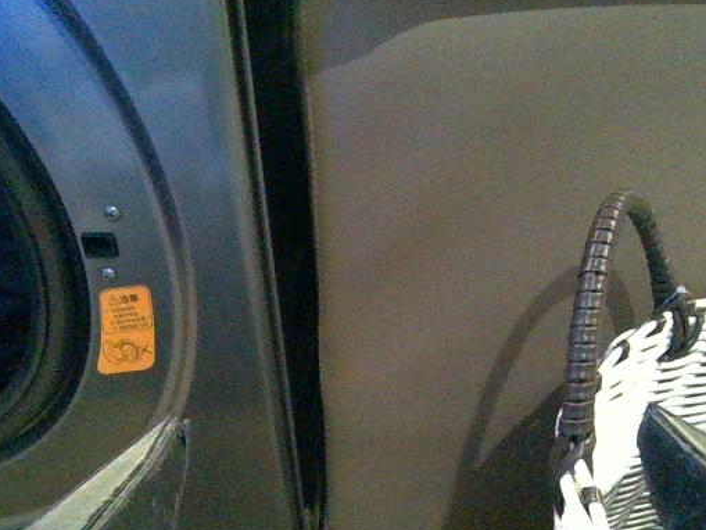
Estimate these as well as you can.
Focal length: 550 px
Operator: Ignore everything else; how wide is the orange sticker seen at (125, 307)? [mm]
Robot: 33 mm or so.
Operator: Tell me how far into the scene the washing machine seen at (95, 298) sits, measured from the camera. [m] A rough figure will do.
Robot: Somewhere near 0.32 m.
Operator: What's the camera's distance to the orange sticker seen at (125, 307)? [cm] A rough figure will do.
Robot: Roughly 33 cm.
